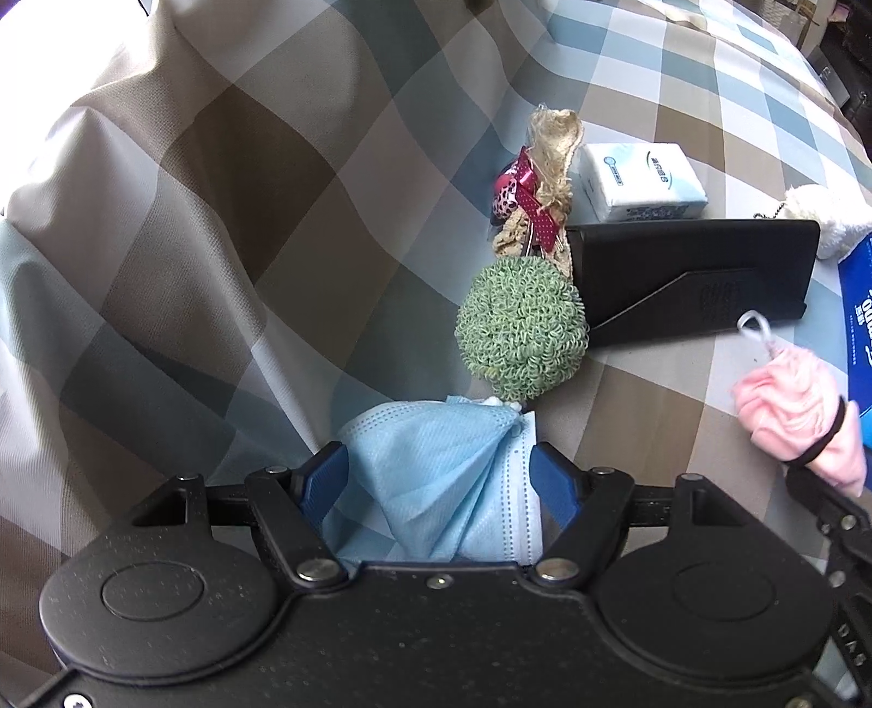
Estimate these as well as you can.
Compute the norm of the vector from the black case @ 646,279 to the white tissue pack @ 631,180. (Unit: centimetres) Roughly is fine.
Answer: 7
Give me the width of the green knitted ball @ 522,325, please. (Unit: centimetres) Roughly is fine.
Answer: 6
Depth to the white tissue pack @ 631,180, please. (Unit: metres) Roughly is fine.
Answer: 0.20
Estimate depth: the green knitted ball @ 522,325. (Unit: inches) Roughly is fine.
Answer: 6
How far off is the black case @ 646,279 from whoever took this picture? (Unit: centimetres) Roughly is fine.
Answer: 17
